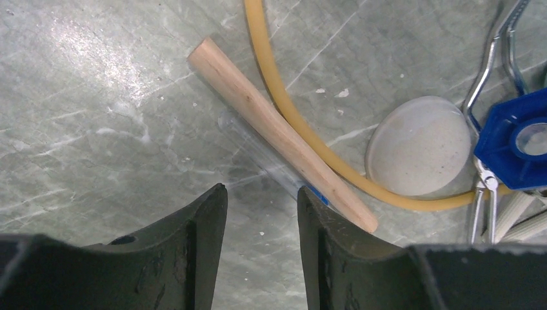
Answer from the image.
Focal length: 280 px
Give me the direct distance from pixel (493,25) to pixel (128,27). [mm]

179

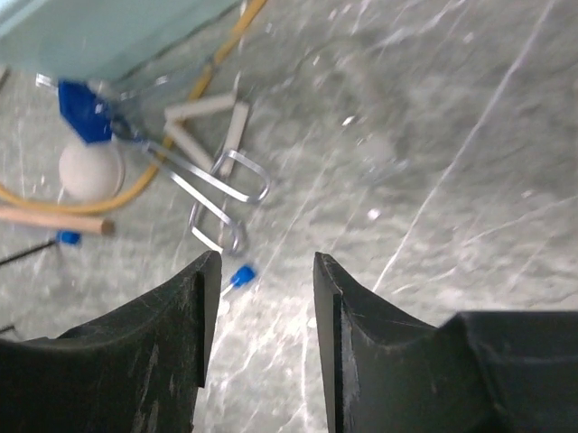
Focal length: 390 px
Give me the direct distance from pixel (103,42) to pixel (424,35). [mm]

217

